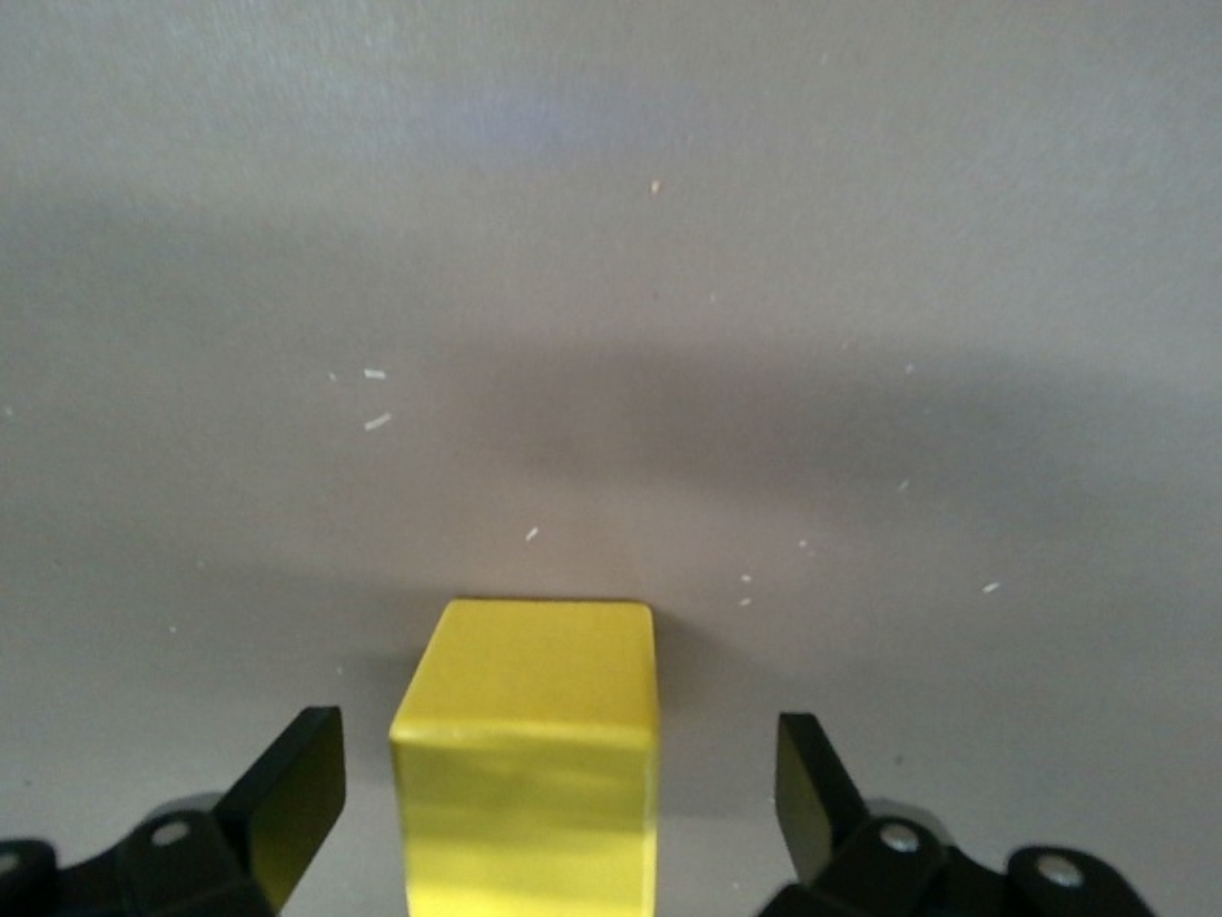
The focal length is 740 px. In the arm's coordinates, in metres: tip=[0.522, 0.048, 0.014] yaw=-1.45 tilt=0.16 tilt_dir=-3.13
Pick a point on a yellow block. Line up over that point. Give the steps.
Yellow block: pixel (531, 751)
Spot straight below the gripper: (567, 730)
Error right in the image: about -0.005 m
Error up in the image: about 0.012 m (measured parallel to the ground, though from here the point appears below the landing spot)
Image right, in the arm's axes = (cos(yaw), sin(yaw)) = (cos(-1.45), sin(-1.45)) = (0.121, -0.993)
Image up, in the arm's axes = (-sin(yaw), cos(yaw)) = (0.993, 0.121)
Move = error right * image right + error up * image up = -0.005 * (0.121, -0.993) + 0.012 * (0.993, 0.121) = (0.011, 0.006) m
New position = tip + move = (0.522, 0.048) + (0.011, 0.006) = (0.533, 0.054) m
Length of the move = sqrt(0.011^2 + 0.006^2) = 0.013 m
Lined up before moving (within 0.02 m)? 0.013 < 0.02, so yes
